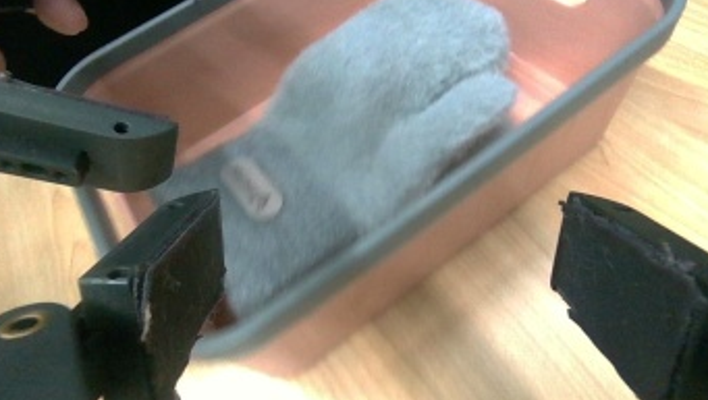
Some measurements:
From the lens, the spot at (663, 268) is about 6.9 cm away.
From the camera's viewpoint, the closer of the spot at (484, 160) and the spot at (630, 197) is the spot at (484, 160).
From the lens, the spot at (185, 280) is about 7.7 cm away.
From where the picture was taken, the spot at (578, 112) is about 18.1 cm away.
